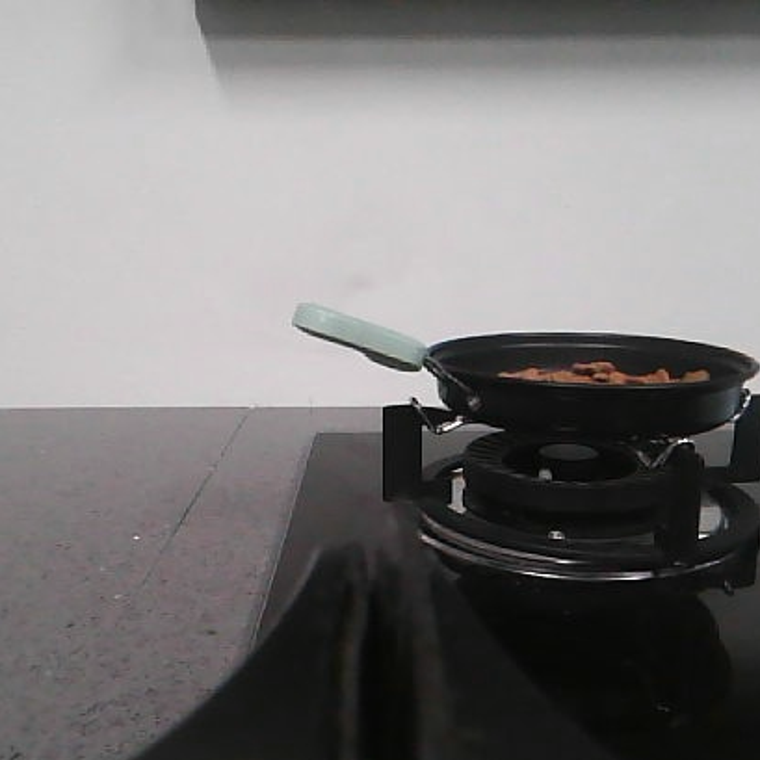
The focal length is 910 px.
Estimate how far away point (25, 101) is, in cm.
69.1
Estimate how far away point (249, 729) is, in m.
0.073
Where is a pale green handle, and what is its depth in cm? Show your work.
Location: (355, 333)
Endpoints: (294, 310), (424, 362)
Size in the image = sqrt((424 - 294)**2 + (362 - 310)**2) = 140 px
Real size ~ 6.3 cm
Depth = focal length * real size / size in the image = 910 * 6.3 / 140 = 41.0 cm
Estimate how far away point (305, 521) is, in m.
0.491
